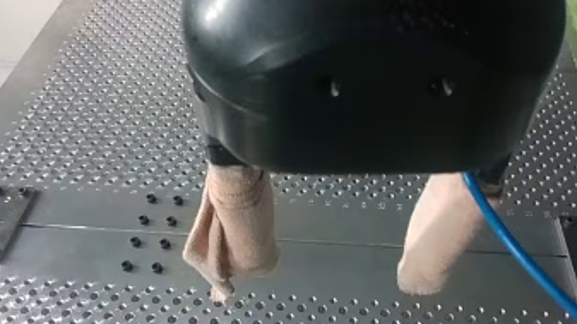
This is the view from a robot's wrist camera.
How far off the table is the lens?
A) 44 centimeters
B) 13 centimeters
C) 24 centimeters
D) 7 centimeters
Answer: A)
